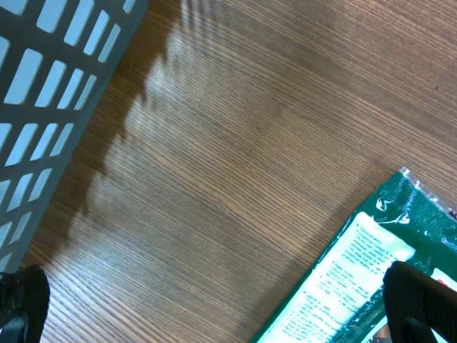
- How far ahead along the tool axis is the grey slotted basket at (x=20, y=56) from the TCP, in cm?
- 7.8 centimetres
- Gripper needs to face the grey slotted basket at (x=20, y=56). What's the shift across and up/down, in cm?
- left 9.3 centimetres / up 5.8 centimetres
